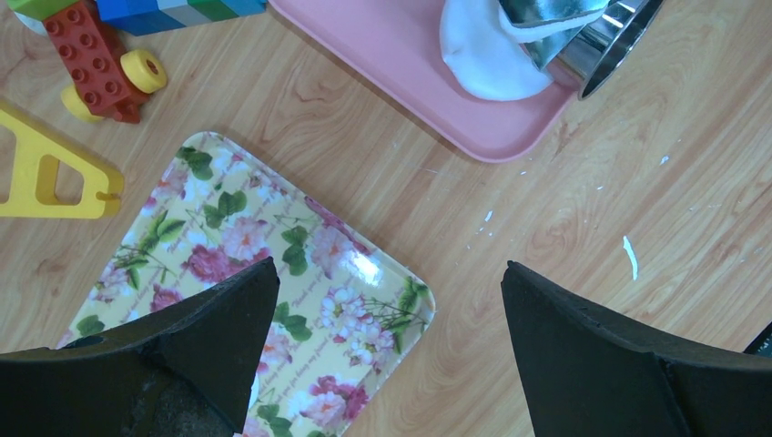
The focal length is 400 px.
> Euclidean distance, fingertips → the pink tray at 379,34?
18.6 centimeters.
> Euclidean distance, fingertips → the floral tray at 226,216?
18.6 centimeters.
